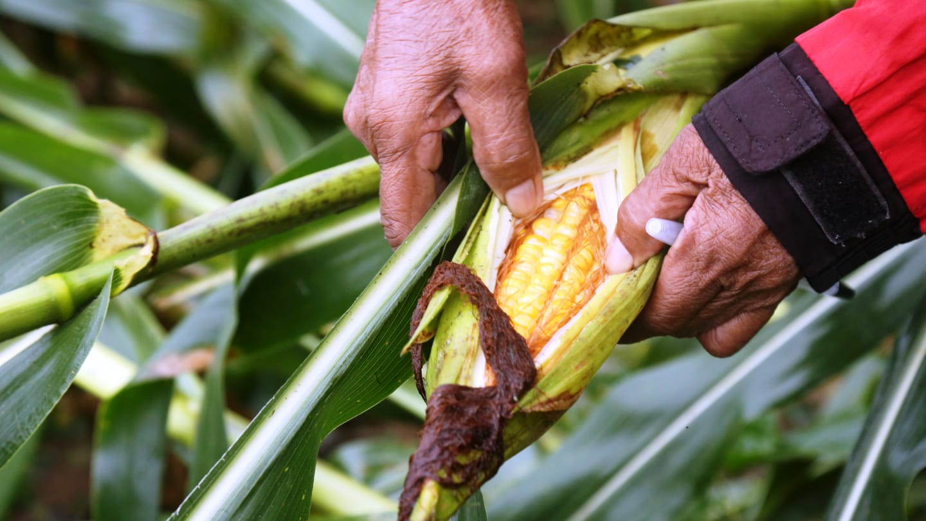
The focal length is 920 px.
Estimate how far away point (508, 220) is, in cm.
43.4
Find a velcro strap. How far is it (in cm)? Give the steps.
Pixel: (797, 149)
Endpoints: (735, 84), (874, 227)
Size in pixels = sqrt((874 - 735)^2 + (227 - 84)^2) = 199 px
Real size: about 8.5 cm
Distance = focal length * real size / size in pixels = 920 * 8.5 / 199 = 39.3 cm
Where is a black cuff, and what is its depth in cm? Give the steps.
Pixel: (806, 168)
Endpoints: (741, 79), (872, 256)
Size in pixels = sqrt((872 - 741)^2 + (256 - 79)^2) = 220 px
Real size: about 9.5 cm
Distance = focal length * real size / size in pixels = 920 * 9.5 / 220 = 39.7 cm
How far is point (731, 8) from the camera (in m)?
0.476
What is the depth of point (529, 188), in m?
0.430
